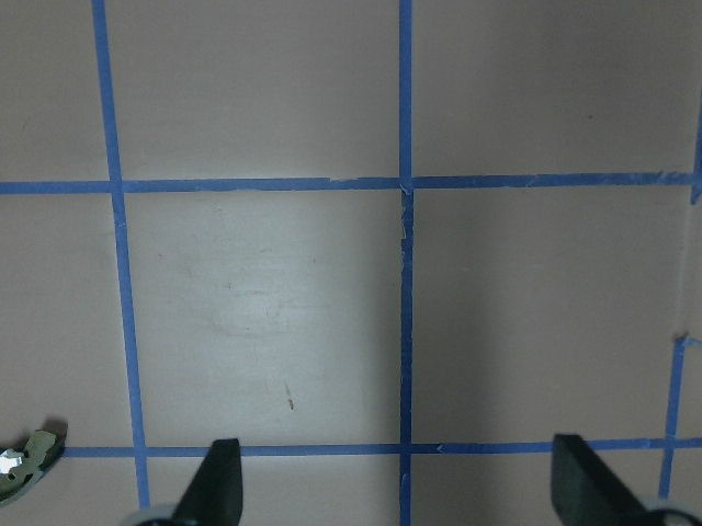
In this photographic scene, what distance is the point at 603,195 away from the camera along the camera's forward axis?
1.394 ft

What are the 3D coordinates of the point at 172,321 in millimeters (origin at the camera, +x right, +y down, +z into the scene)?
(-157, 49, 442)

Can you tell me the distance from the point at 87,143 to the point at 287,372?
10.00 inches

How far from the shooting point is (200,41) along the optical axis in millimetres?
401

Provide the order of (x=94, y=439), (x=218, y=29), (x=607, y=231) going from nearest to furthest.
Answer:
1. (x=218, y=29)
2. (x=607, y=231)
3. (x=94, y=439)

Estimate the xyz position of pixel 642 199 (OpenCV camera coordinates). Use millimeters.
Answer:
(241, -55, 425)

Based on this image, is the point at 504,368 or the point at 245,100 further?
the point at 504,368

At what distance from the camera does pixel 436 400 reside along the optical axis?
457mm

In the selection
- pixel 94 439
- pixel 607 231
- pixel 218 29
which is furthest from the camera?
pixel 94 439

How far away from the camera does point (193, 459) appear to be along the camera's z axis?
466 millimetres

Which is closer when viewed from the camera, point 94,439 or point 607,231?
point 607,231

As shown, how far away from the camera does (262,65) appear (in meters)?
0.405

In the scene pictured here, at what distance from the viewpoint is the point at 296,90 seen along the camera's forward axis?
0.408 m

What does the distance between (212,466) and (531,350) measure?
375 millimetres

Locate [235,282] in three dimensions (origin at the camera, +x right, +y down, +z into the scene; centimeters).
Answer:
(-10.2, 1.5, 43.6)

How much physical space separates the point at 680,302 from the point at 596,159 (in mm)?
149

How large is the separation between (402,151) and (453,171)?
0.046 meters

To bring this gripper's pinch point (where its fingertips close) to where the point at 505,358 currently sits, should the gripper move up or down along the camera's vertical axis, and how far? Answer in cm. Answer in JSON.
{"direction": "down", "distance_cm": 2.6}

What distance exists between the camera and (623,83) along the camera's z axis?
0.408 meters

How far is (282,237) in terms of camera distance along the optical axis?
42.9cm

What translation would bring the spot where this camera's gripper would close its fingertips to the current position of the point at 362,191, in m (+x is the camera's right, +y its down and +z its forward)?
(-0.005, -0.119, 0.263)

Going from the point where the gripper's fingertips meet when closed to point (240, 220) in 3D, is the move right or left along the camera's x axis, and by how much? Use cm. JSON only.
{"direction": "left", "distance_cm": 10.7}

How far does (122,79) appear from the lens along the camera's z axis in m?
0.406

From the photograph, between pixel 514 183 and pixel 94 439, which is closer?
pixel 514 183

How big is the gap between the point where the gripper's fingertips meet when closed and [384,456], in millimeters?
328

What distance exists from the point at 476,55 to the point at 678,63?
16.3cm

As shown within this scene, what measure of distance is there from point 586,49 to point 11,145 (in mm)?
470
